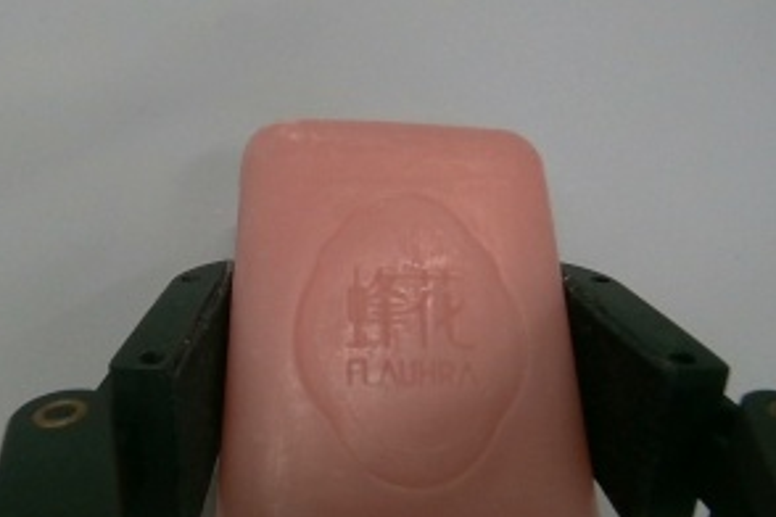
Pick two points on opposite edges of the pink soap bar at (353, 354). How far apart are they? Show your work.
Real size ~ 4.4 cm
Opposite edges: (230, 354), (571, 354)
Size in pixels = 571 - 230 = 341 px
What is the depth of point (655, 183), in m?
0.127
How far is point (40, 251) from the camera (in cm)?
11.2
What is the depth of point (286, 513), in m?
0.065
